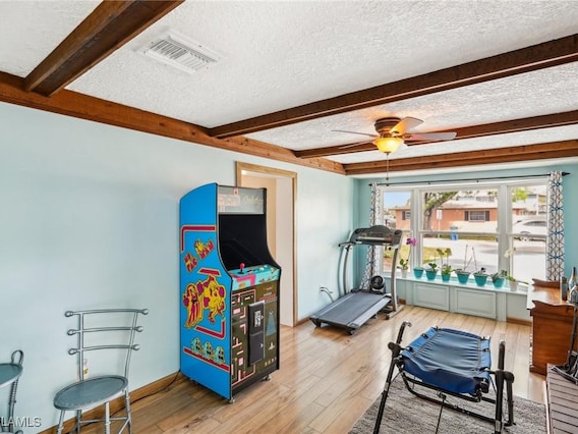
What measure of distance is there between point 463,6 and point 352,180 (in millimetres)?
4782

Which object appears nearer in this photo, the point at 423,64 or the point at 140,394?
the point at 423,64

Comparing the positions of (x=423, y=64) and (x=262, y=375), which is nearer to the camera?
(x=423, y=64)

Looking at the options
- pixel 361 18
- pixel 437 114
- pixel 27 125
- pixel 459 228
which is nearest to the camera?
pixel 361 18

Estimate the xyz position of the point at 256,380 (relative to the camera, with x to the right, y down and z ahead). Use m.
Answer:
(-0.30, 1.52, 2.89)

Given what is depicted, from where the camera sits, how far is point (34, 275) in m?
2.17

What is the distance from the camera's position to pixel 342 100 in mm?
2284

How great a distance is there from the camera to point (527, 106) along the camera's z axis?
247 cm

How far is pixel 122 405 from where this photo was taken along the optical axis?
2632 mm

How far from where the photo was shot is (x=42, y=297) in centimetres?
221

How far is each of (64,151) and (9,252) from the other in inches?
30.5

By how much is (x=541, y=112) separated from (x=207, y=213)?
3024 mm

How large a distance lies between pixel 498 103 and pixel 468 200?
3294 mm

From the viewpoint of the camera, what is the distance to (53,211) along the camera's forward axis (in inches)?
88.7

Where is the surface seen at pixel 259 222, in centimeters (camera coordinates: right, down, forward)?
(-30, 6, 322)

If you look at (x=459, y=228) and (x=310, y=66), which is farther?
(x=459, y=228)

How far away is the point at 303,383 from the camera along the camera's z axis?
2986 mm

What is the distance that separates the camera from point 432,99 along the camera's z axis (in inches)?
92.6

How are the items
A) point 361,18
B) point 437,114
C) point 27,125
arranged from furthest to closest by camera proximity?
point 437,114 > point 27,125 > point 361,18

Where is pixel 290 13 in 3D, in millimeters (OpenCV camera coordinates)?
(8, -889, 1351)

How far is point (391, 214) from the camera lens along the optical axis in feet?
19.9

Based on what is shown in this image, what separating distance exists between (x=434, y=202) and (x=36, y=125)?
18.4 feet

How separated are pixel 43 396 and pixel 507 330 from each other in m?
5.26
